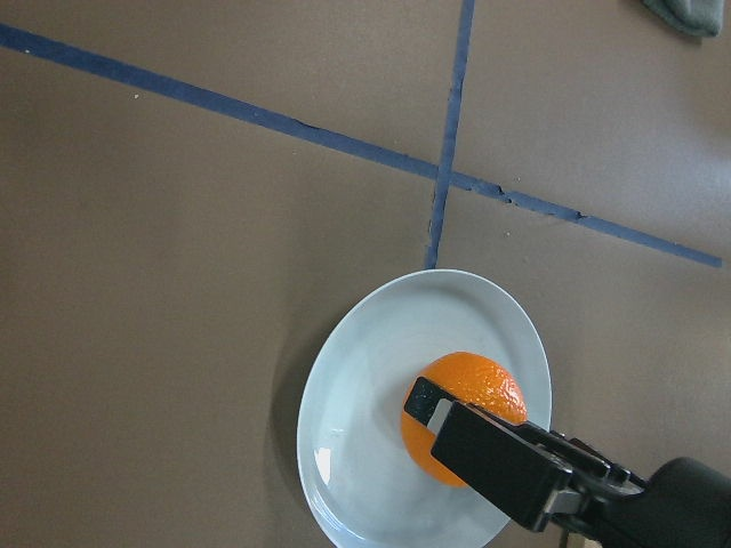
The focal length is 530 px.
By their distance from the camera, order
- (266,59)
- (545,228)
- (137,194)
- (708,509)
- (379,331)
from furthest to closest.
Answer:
(545,228) > (379,331) > (266,59) > (137,194) > (708,509)

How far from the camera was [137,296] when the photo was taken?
0.272 metres

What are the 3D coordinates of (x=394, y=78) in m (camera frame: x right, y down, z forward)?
(0.018, -0.126, 0.336)

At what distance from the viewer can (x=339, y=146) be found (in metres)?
0.320

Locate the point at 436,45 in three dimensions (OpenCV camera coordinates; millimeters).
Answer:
(47, -153, 351)

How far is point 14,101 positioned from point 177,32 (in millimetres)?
85

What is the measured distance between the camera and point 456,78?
358 mm

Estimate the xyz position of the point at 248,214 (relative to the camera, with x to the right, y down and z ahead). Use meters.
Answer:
(-0.066, -0.035, 0.296)

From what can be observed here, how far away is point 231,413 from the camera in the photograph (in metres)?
0.295

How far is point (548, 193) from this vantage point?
1.313ft

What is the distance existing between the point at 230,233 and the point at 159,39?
105 mm

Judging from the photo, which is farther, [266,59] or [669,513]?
[266,59]

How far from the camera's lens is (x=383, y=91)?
33.3cm

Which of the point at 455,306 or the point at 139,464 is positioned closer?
the point at 139,464

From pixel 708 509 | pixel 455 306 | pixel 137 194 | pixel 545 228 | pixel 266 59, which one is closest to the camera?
pixel 708 509

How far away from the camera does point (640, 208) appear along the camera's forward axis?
1.473 feet

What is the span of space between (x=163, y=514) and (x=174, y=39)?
249 mm

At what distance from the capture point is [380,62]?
332mm

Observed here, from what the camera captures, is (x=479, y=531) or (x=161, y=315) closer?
(x=161, y=315)

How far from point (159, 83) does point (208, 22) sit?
0.044 m

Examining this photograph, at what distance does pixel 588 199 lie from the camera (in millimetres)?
420

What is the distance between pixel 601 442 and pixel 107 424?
14.50 inches

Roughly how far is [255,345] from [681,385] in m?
0.398
